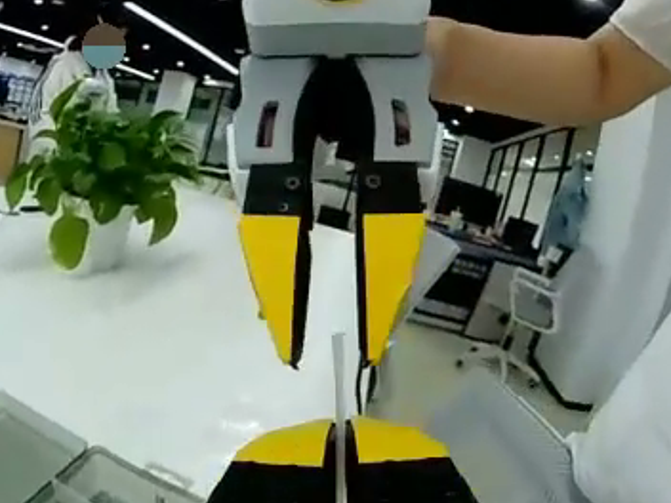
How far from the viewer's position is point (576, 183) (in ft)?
8.150

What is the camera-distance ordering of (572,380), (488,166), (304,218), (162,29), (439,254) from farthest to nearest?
(488,166)
(162,29)
(572,380)
(439,254)
(304,218)

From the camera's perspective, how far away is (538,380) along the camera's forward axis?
2.385 metres

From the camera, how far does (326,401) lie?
1.554ft

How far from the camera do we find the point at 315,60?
6.45 inches

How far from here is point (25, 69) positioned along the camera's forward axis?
3.683 metres

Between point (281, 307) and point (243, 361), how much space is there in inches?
16.69

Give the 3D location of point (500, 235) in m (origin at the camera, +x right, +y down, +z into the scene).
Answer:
(1.530, -0.146, 3.510)

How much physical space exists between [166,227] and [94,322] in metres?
0.239

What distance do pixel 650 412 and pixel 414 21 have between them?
8.01 inches

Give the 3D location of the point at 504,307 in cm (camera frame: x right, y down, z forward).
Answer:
(130.2, 43.9, 289.5)

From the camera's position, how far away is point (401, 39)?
0.152 metres

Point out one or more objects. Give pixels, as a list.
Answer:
- clear divider [340,383]

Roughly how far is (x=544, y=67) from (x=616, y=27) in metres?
0.105

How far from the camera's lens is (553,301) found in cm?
221.5

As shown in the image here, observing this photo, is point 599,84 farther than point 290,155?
Yes

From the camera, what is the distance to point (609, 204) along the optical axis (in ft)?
7.096

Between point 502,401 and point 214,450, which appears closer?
point 502,401
